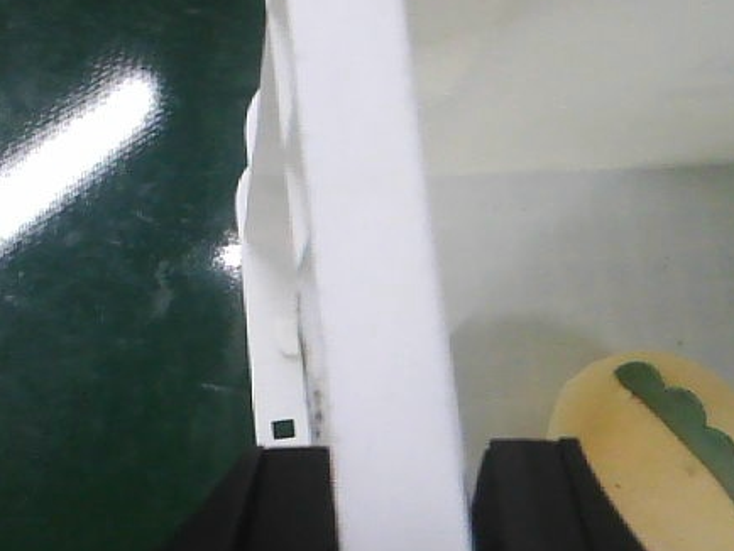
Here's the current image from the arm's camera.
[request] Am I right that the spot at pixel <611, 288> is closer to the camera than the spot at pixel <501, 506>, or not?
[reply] No
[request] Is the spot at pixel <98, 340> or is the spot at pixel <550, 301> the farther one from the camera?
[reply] The spot at pixel <98, 340>
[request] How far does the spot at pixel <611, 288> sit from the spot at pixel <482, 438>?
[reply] Roughly 9 centimetres
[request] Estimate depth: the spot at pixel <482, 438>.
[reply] Roughly 31 centimetres
